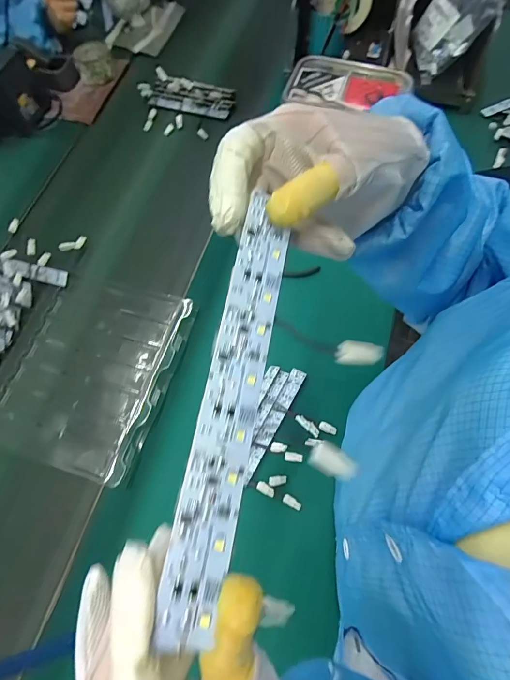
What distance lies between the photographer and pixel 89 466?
0.552m

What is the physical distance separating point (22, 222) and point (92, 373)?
35.0cm

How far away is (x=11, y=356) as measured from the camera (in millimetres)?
629

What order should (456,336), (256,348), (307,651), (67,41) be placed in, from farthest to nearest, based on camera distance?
(67,41) → (307,651) → (456,336) → (256,348)

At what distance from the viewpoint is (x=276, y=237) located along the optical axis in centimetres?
18.5

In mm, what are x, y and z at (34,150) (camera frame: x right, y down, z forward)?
(-512, -440, 859)

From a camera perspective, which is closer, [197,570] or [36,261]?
[197,570]

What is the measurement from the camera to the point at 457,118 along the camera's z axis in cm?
81.9

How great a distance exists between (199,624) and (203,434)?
6.4 cm

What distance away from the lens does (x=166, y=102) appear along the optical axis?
846 millimetres

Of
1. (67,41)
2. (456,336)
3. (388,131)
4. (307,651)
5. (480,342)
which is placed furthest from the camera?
(67,41)

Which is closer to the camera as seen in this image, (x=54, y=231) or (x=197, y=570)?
(x=197, y=570)

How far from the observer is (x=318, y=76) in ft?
2.463

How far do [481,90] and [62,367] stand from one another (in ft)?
3.266

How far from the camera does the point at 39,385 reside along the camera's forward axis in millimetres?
604

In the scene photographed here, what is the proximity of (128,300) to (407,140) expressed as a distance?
0.554 meters

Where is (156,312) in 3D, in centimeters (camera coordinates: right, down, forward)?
(-17.2, -4.9, 64.4)

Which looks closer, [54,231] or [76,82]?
[54,231]

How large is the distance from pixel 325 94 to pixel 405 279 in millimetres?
605

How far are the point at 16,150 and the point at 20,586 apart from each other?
0.942m

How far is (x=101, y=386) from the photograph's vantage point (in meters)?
0.606

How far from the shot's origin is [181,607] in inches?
5.03

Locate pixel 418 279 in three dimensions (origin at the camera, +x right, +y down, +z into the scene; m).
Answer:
(0.135, -0.049, 0.303)
